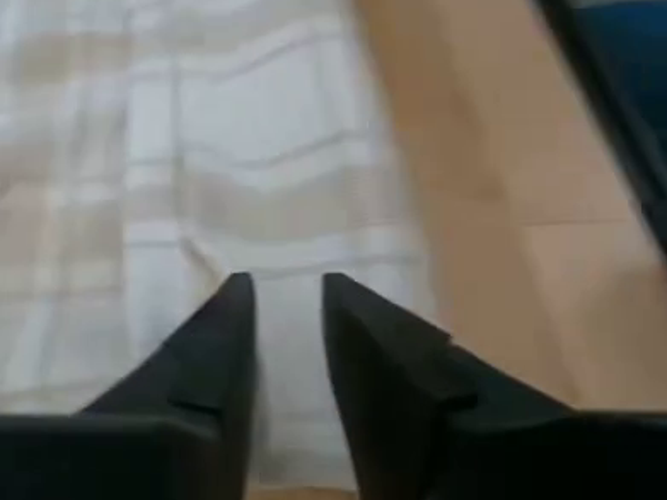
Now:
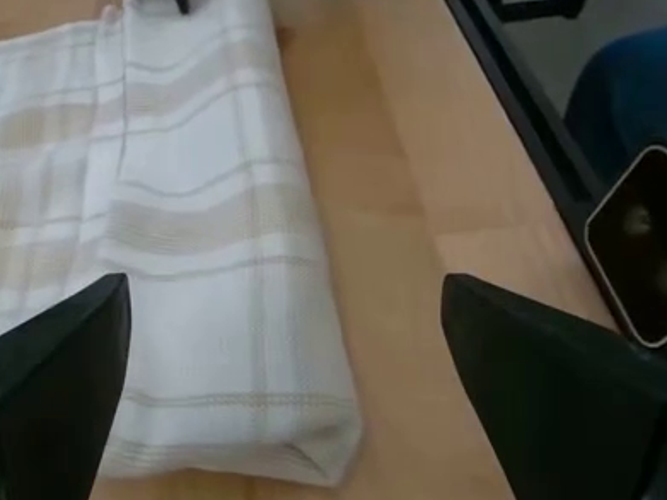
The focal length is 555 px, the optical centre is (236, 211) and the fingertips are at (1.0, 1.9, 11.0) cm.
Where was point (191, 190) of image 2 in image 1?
[267, 160]
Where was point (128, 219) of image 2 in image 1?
[195, 190]
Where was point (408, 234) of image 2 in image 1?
[494, 225]
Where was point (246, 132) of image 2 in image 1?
[333, 96]
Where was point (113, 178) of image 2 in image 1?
[167, 135]
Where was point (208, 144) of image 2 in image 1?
[284, 103]
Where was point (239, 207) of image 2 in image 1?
[333, 190]
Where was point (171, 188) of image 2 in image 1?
[241, 155]
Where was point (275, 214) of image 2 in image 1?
[377, 202]
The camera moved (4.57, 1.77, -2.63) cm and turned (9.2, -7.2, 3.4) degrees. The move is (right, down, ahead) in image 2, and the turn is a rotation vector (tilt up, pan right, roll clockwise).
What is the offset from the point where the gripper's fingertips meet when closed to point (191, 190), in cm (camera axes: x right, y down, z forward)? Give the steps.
In image 1: (267, 160)
Lens distortion: small
Corrected for the turn = (267, 160) rotated by (-9.2, 7.2, -3.4) degrees = (337, 245)
Disparity in x = 337 − 191 = 146 px
Pixels from centre = 337 − 236 = 101 px
Depth = (focal length × move right − pixels from centre × move ahead) ÷ disparity = (555 × 4.57 − 101 × (-2.63)) ÷ 146 = (2536.35 − (-265.63)) ÷ 146 = 2801.98 ÷ 146 = 19.2 cm
Right of the camera = (x − centre x) × depth ÷ focal length = (191 − 236) × 19.2 ÷ 555 = -1.6 cm
Down from the camera = (y − centre y) × depth ÷ focal length = (190 − 211) × 19.2 ÷ 555 = -0.7 cm
From the fingertips = (right, down, depth) − fingertips = (-1.6, -0.7, 19.2) − (1.0, 1.9, 11.0) = (-2.6, -2.6, 8.2) cm
Would the fingertips close on that exact spot? no
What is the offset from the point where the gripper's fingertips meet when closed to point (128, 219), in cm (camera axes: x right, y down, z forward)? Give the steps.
In image 1: (195, 190)
Lens distortion: small
Corrected for the turn = (195, 190) rotated by (-9.2, 7.2, -3.4) degrees = (266, 280)
Disparity in x = 266 − 128 = 138 px
Pixels from centre = 266 − 236 = 30 px
Depth = (focal length × move right − pixels from centre × move ahead) ÷ disparity = (555 × 4.57 − 30 × (-2.63)) ÷ 138 = (2536.35 − (-78.9)) ÷ 138 = 2615.25 ÷ 138 = 19.0 cm
Right of the camera = (x − centre x) × depth ÷ focal length = (128 − 236) × 19.0 ÷ 555 = -3.7 cm
Down from the camera = (y − centre y) × depth ÷ focal length = (219 − 211) × 19.0 ÷ 555 = 0.3 cm
From the fingertips = (right, down, depth) − fingertips = (-3.7, 0.3, 19.0) − (1.0, 1.9, 11.0) = (-4.7, -1.6, 8.0) cm
Would the fingertips close on that exact spot? no
